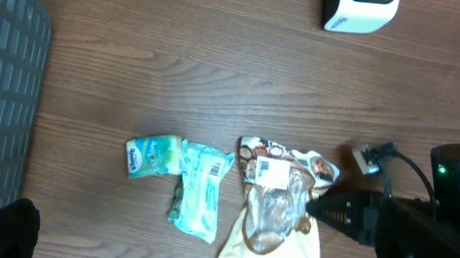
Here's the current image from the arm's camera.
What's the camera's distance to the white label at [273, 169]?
~44.8 centimetres
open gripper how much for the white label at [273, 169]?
~4.6 centimetres
